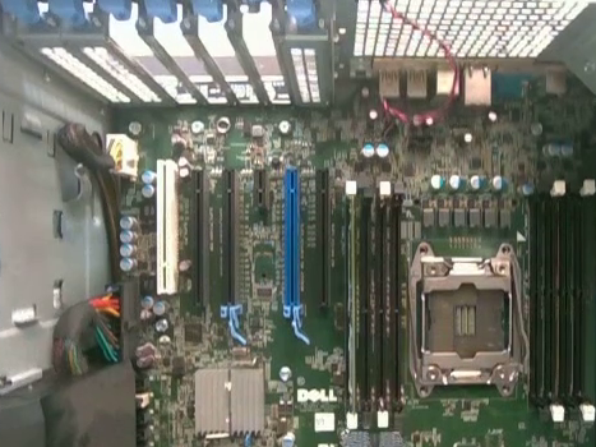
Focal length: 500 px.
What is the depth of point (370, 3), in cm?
24.0
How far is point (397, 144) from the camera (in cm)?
34.4
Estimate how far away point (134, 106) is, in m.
0.34
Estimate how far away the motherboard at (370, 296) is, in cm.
34.2
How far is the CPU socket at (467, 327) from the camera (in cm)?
34.0
